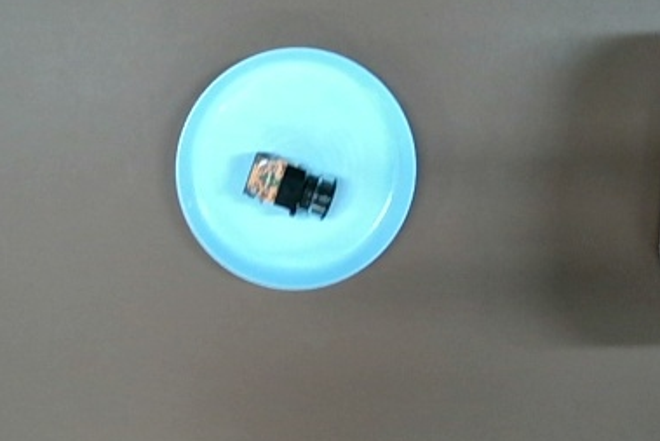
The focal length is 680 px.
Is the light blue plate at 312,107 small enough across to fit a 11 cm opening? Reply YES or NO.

NO

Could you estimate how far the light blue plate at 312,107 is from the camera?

52.6 cm

